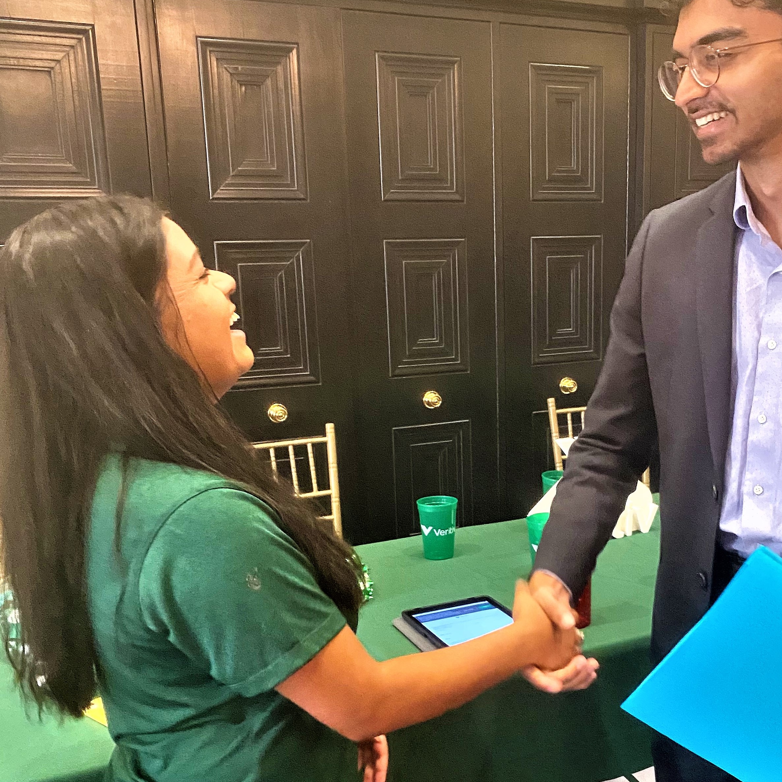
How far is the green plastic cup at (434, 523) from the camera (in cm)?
174.5
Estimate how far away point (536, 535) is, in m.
1.58
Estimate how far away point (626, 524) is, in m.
1.87
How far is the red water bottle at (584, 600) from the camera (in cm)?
141.6
